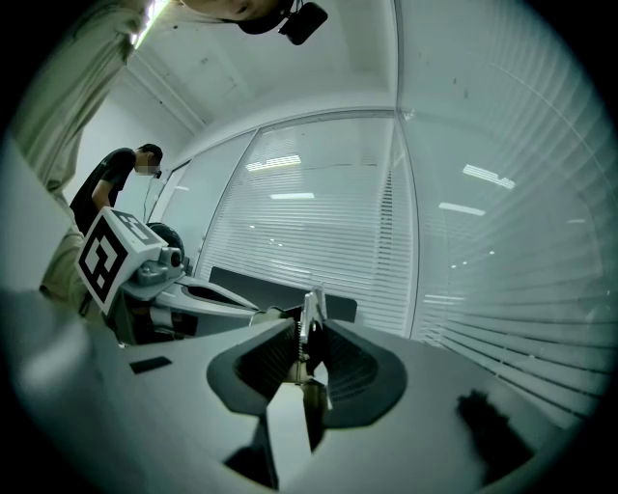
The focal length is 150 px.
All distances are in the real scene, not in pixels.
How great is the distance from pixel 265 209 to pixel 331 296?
580mm

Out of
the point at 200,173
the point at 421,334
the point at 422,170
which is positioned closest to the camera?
the point at 421,334

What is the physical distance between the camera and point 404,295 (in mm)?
471

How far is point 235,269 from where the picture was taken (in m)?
0.734

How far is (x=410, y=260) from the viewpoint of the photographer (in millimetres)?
497

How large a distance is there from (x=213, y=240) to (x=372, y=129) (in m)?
1.256

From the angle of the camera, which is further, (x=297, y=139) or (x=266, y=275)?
(x=297, y=139)

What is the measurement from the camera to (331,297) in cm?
51.7

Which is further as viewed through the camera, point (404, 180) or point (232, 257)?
point (232, 257)

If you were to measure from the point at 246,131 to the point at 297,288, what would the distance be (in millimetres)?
1632

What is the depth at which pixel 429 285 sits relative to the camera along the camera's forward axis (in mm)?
431

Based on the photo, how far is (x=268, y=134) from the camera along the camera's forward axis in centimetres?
105.9

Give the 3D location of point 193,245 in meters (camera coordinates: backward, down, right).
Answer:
(-0.913, -0.003, -0.861)

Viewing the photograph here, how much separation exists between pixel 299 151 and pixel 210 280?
3.140 feet

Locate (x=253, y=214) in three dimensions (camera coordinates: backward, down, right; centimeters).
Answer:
(-80.6, -18.2, -32.8)

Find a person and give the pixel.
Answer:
(112, 182)

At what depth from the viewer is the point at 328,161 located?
75.7cm

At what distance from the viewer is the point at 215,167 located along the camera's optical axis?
1.179 metres
